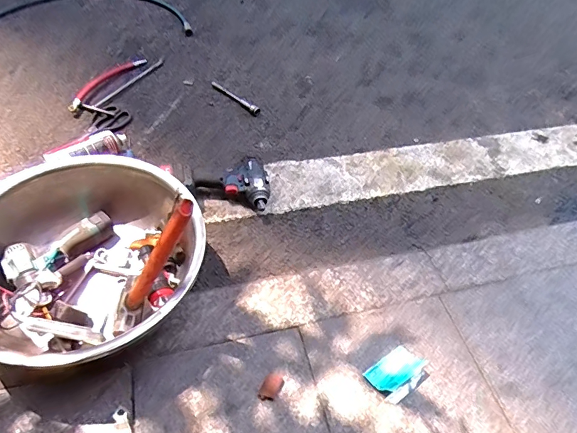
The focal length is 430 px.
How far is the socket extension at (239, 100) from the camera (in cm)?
125.7
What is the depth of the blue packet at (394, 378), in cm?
75.4
